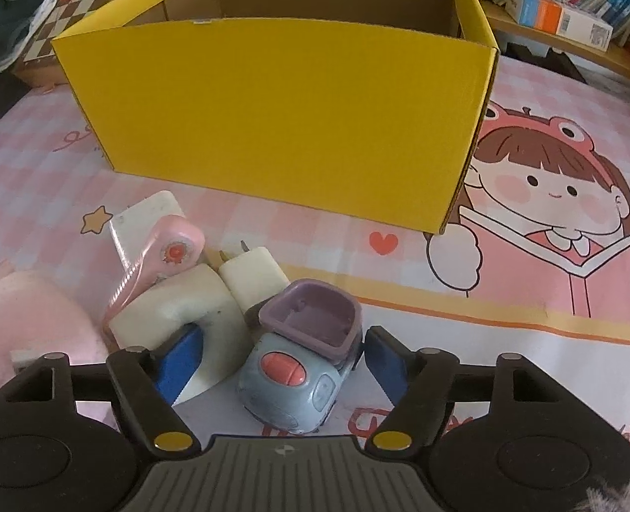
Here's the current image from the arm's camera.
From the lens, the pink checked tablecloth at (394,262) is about 20.2 centimeters away.
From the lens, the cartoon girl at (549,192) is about 23.0 centimeters away.
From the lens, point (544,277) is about 19.3 centimeters away.
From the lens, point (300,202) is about 22.0 centimeters away.
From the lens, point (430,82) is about 13.2 centimeters away.
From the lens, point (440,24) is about 27.4 centimeters away.
